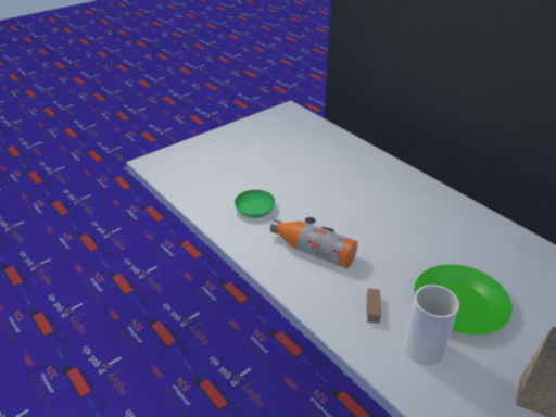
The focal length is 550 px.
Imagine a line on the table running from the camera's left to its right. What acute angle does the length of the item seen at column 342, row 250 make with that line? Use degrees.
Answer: 30
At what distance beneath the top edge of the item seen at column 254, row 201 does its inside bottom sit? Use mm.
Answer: 20
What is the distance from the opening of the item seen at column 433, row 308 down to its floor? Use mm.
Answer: 118
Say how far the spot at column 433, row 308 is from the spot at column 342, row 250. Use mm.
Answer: 217
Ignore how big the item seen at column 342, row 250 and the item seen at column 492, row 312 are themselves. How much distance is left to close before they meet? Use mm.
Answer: 132
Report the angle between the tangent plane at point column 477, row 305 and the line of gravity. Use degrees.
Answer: 90
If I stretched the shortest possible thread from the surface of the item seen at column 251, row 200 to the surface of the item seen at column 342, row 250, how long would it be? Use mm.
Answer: 45
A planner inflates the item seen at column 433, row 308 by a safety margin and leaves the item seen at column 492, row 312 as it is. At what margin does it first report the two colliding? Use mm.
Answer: 14
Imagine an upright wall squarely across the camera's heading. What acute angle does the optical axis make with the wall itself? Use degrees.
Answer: 52
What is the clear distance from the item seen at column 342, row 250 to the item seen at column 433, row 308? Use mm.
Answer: 183
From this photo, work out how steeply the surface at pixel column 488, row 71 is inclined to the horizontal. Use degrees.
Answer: 90
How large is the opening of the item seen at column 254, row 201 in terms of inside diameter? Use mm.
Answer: 91
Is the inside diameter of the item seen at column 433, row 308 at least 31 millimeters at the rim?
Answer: yes
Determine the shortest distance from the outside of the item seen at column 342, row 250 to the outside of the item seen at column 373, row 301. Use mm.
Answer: 69
